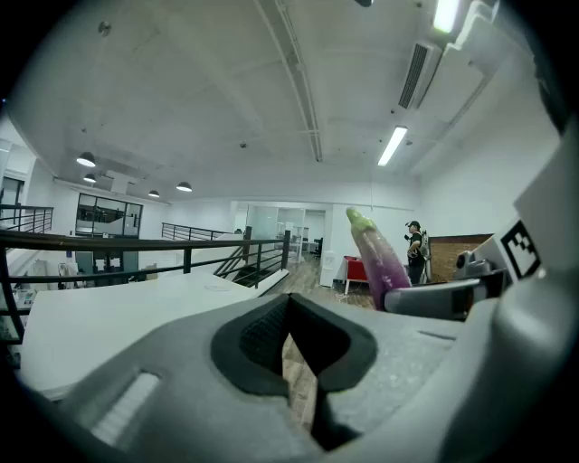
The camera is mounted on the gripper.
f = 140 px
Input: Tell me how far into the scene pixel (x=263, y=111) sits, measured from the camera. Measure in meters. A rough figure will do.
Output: 2.31 m.
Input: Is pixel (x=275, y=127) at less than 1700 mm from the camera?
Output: Nope.
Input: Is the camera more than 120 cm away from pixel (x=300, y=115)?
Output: Yep.
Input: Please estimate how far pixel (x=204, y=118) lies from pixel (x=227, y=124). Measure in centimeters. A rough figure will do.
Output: 56 cm.
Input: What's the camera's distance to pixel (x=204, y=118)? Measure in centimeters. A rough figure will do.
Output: 234 cm.
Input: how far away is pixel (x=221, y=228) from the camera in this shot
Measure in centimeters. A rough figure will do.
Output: 495 cm.
